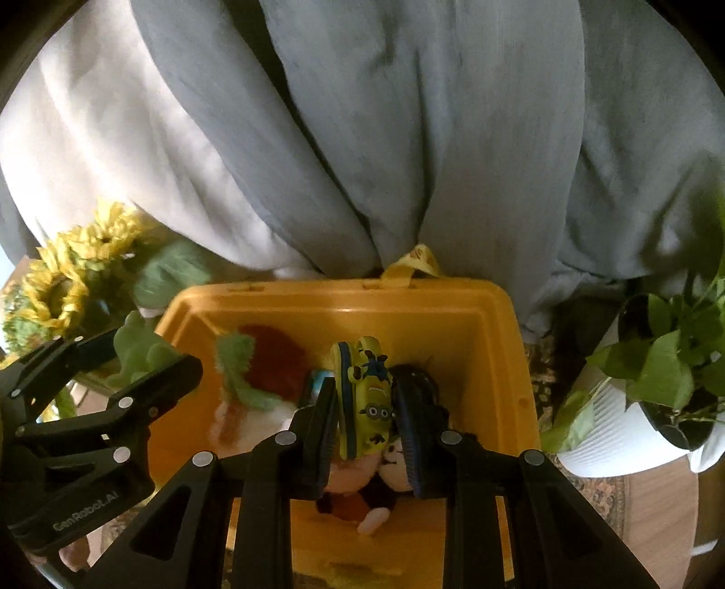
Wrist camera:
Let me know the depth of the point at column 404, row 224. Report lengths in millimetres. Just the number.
220
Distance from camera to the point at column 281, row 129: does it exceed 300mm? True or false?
false
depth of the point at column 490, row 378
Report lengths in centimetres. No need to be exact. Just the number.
16
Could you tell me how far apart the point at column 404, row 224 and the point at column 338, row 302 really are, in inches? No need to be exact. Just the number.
3
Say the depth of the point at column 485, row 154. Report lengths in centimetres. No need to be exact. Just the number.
12
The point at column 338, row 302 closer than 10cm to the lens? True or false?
false
